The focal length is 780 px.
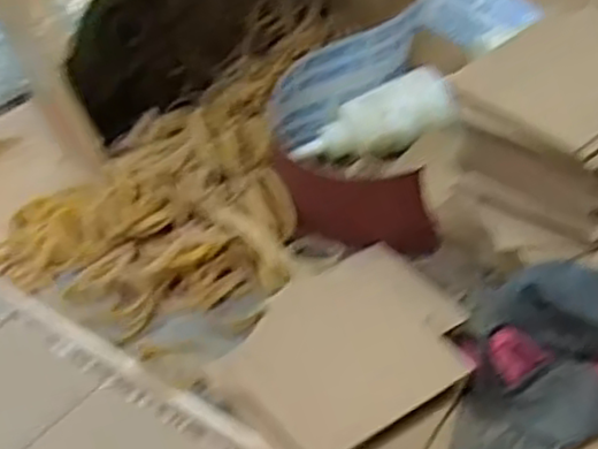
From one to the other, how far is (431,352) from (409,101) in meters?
0.265

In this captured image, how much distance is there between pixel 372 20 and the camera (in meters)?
0.773

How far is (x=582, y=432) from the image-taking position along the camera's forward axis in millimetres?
460

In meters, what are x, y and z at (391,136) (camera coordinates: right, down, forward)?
(0.082, -0.075, 0.679)

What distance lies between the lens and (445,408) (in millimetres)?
474

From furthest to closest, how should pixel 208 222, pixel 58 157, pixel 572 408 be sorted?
pixel 58 157 → pixel 208 222 → pixel 572 408

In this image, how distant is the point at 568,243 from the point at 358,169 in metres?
0.247

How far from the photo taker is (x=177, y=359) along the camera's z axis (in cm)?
54.6

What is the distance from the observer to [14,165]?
2.551 ft

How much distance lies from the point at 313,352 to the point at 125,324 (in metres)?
0.171

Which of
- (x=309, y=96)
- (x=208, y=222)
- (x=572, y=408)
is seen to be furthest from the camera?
(x=309, y=96)

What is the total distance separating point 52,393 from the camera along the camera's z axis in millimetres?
559

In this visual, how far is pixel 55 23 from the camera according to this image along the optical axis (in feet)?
1.989

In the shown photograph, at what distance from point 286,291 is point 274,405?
0.379ft

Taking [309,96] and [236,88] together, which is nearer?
[309,96]

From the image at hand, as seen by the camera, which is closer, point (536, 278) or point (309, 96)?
point (536, 278)

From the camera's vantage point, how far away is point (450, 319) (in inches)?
20.32

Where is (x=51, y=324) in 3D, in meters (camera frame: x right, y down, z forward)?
(-0.176, 0.074, 0.585)

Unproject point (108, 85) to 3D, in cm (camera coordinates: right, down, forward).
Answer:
(-19.4, -14.1, 86.6)

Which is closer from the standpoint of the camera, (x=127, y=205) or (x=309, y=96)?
(x=127, y=205)

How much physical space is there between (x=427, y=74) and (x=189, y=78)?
229 mm

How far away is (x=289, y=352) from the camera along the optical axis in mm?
479

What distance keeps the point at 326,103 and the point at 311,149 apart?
0.043 metres
